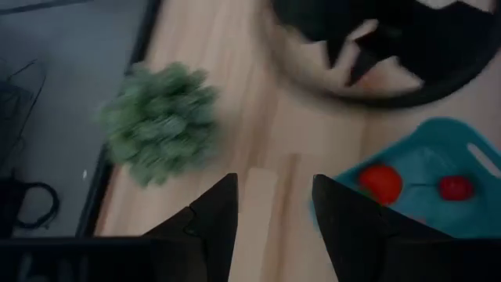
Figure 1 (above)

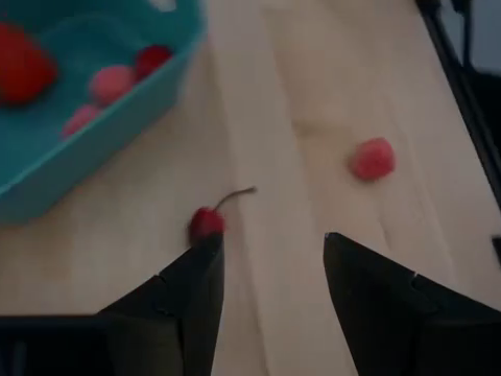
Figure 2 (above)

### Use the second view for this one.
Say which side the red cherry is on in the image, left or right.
left

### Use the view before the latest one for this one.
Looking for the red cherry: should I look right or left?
right

